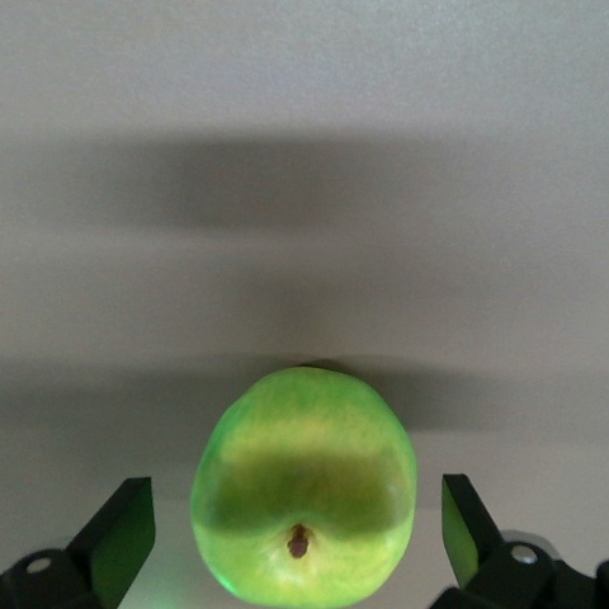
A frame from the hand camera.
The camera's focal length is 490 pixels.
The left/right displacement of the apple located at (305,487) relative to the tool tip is 0.3 cm to the right.
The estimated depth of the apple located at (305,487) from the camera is 14.9 cm.
